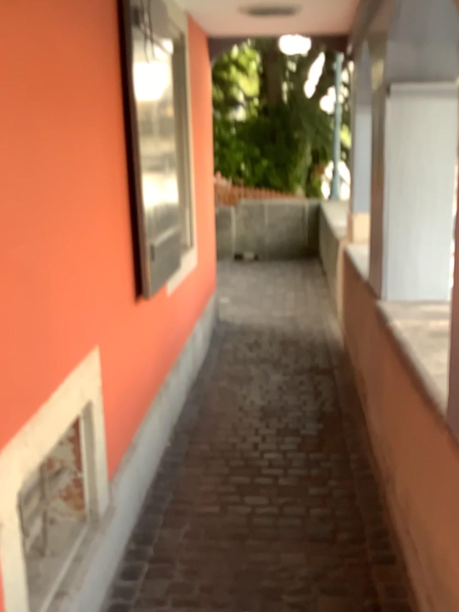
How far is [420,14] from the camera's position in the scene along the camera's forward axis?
2.95 metres

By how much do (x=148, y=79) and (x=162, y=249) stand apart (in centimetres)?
73

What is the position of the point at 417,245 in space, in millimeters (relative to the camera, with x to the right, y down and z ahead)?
(836, -269, 3319)

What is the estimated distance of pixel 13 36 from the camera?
1.75 metres

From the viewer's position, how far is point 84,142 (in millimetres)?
2372

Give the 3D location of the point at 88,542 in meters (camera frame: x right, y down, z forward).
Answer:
(-0.45, 0.76, 2.37)

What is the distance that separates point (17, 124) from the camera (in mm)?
1764

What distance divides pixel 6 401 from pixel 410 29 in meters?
2.39

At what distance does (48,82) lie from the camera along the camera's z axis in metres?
2.01

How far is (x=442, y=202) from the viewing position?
3156 mm

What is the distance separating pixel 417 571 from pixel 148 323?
1615mm

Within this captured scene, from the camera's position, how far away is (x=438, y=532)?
1.94 meters

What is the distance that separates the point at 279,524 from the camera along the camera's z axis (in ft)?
9.24

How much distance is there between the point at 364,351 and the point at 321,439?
487 mm

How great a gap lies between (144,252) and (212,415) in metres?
1.16

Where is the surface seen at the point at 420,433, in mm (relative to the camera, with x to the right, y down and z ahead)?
(567, 376, 2183)

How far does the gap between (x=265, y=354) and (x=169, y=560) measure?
8.14 ft

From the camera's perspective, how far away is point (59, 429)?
211 cm
